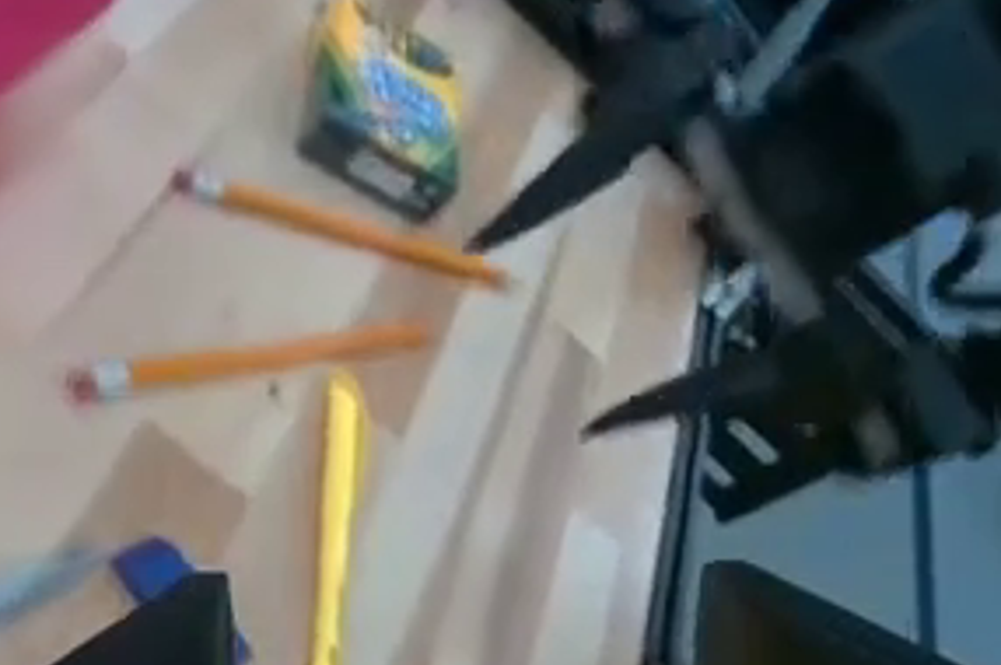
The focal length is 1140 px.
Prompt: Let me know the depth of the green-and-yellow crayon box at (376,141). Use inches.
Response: 19.8 inches.

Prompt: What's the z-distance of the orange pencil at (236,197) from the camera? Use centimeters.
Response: 46.3 centimeters.

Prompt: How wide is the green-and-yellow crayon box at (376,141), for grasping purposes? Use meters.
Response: 0.079 meters.

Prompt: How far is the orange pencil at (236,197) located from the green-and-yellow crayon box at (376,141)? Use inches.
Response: 3.0 inches.

